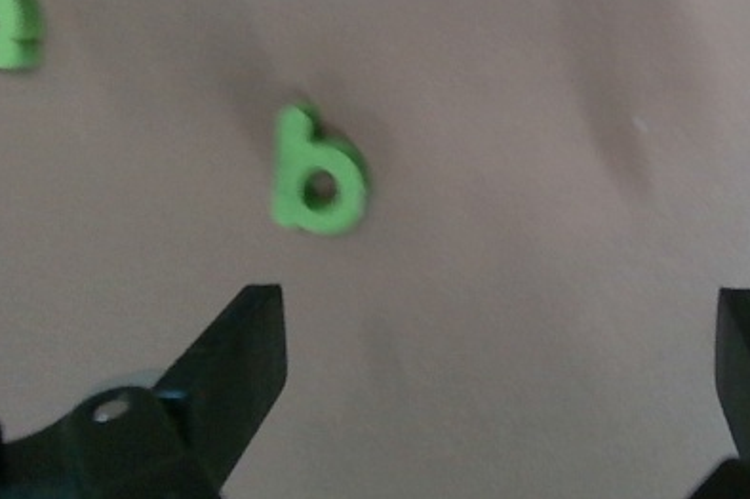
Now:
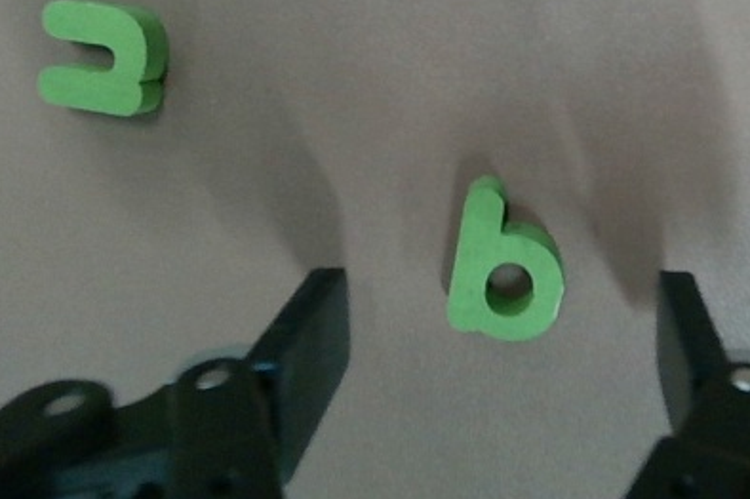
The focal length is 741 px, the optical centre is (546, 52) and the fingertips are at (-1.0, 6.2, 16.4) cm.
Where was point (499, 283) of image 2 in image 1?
[317, 188]
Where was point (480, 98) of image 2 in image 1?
[290, 38]
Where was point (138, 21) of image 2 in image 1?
out of view
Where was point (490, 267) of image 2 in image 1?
[302, 172]
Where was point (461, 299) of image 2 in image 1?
[281, 200]
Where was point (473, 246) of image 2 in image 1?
[287, 155]
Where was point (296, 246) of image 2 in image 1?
[147, 165]
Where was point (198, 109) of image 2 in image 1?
[67, 60]
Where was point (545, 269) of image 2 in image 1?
[349, 174]
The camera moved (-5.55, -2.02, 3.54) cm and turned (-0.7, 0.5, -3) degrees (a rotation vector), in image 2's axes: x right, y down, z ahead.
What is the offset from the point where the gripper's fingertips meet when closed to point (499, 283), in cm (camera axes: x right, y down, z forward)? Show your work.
Match in image 1: (317, 188)
Lens distortion: small
Without the rotation = (317, 188) rotated by (0.7, -0.5, 3) degrees = (304, 167)
Shift in x = 304 - 499 = -195 px
Pixels from centre = 304 - 546 = -242 px
Depth = (focal length · move right - pixels from centre · move ahead) / shift = (741 · (-5.55) - (-242) · 3.54) / (-195) = (-4112.55 - (-856.68)) / (-195) = -3255.87 / (-195) = 16.7 cm
Right of the camera = (x - centre x) · depth / focal length = (499 - 546) · 16.7 / 741 = -1.1 cm
Down from the camera = (y - centre y) · depth / focal length = (283 - 52) · 16.7 / 741 = 5.2 cm
From the fingertips = (right, down, depth) - fingertips = (-1.1, 5.2, 16.7) - (-1.0, 6.2, 16.4) = (-0.1, -1.0, 0.3) cm
Between the fingers? yes
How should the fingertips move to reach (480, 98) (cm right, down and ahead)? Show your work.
Match in image 1: (290, 38)
Lens distortion: small
Without the rotation = (290, 38) rotated by (0.7, -0.5, 3) degrees = (284, 15)
Shift in x = 284 - 480 = -196 px
Pixels from centre = 284 - 546 = -262 px
Depth = (focal length · move right - pixels from centre · move ahead) / shift = (741 · (-5.55) - (-262) · 3.54) / (-196) = (-4112.55 - (-927.48)) / (-196) = -3185.07 / (-196) = 16.3 cm
Right of the camera = (x - centre x) · depth / focal length = (480 - 546) · 16.3 / 741 = -1.5 cm
Down from the camera = (y - centre y) · depth / focal length = (98 - 52) · 16.3 / 741 = 1.0 cm
From the fingertips = (right, down, depth) - fingertips = (-1.5, 1.0, 16.3) - (-1.0, 6.2, 16.4) = (-0.5, -5.2, -0.1) cm
Between the fingers? no
